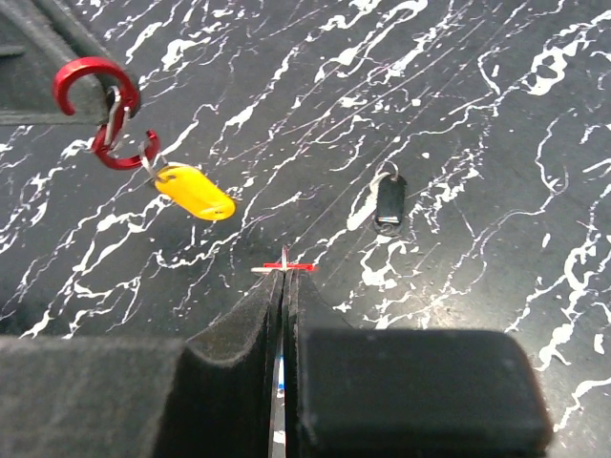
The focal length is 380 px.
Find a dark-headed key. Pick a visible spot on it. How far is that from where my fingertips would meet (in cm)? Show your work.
Where the fingertips would meet: pixel (285, 274), depth ≈ 14.9 cm
Dark-headed key: pixel (389, 202), depth ≈ 28.2 cm
Forward = object depth − fingertip depth = 28.2 − 14.9 = 13.3 cm
Right of the fingertips ≈ 7.0 cm
Down from the fingertips ≈ -3.9 cm
Straight-line distance = √(forward² + right² + down²) = √(13.3² + 7.0² + (-3.9)²) = 15.5 cm
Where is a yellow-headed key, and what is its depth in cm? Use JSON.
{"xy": [195, 191], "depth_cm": 17.0}
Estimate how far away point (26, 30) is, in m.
0.12
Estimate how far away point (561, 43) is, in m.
0.29
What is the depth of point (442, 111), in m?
0.30
